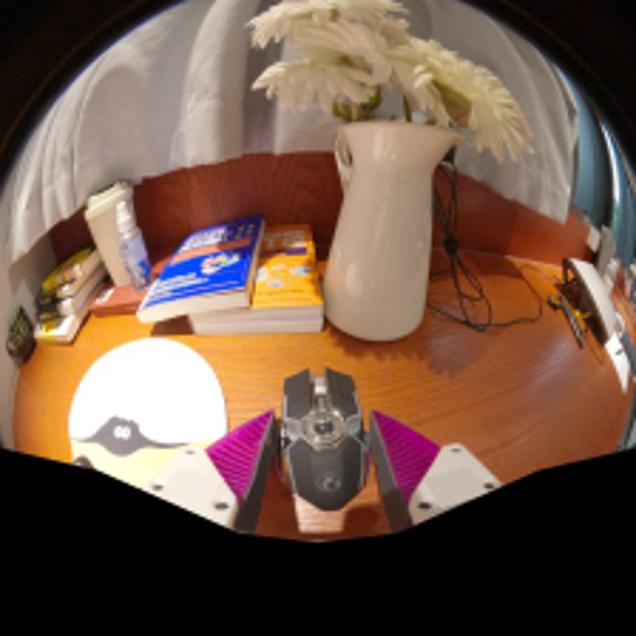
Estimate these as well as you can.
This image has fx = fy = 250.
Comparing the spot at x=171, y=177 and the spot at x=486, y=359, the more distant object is the spot at x=171, y=177.
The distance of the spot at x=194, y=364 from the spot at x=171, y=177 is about three hundred twenty millimetres.
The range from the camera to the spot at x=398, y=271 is two hundred twenty-three millimetres.
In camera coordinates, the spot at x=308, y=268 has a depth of three hundred six millimetres.
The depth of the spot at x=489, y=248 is four hundred sixty-five millimetres.
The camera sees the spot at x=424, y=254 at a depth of two hundred twenty-three millimetres.
